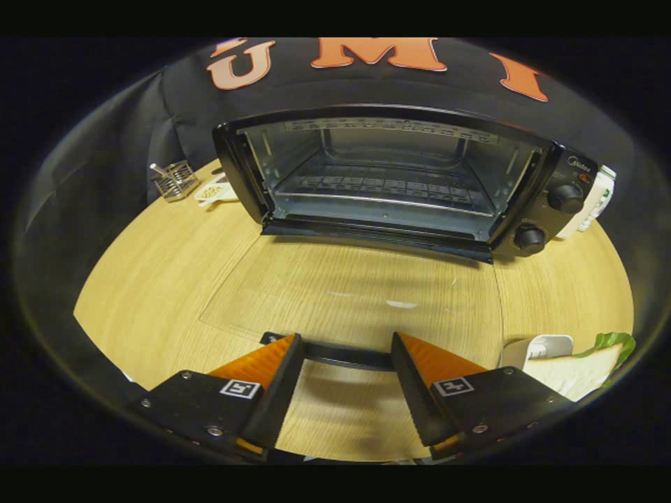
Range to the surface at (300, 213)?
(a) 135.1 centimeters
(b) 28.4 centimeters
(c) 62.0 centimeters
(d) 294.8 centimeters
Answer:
(b)
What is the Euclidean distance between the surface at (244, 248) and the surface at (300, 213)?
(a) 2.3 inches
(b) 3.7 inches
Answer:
(b)
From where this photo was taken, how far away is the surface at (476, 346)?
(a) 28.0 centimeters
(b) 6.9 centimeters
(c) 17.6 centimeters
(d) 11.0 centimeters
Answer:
(c)
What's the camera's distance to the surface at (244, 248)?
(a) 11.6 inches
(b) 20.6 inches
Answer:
(a)
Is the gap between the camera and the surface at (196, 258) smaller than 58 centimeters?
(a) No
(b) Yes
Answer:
(b)
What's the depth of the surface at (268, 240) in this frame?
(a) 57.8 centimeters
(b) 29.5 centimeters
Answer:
(b)
